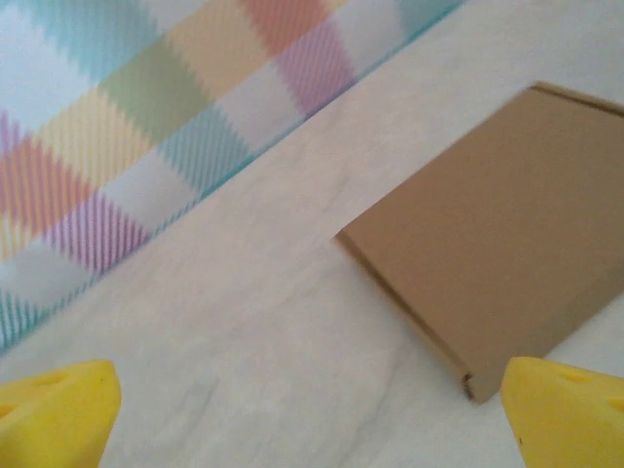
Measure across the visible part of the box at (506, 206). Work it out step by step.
True span ≈ 14.7 cm
Edge pixels: (457, 143), (591, 314)
Span in the image = √((591 - 457)² + (314 - 143)²) = 217 px
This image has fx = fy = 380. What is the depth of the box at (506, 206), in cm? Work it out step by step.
Distance = focal length × true span / span in the image = 380 × 14.7 / 217 = 25.7 cm
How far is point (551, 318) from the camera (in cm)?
20.1
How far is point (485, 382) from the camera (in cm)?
21.0
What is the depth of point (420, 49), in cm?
47.6
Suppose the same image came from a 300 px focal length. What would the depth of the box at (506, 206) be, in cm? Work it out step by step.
Distance = focal length × true span / span in the image = 300 × 14.7 / 217 = 20.3 cm
